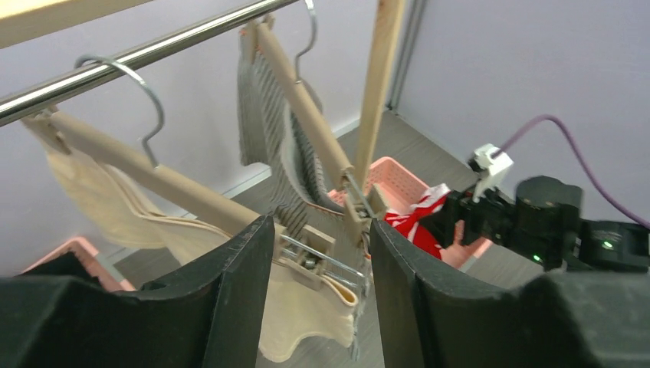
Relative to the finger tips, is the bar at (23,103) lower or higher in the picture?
higher
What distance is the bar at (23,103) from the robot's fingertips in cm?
14 cm
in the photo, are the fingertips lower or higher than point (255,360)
higher
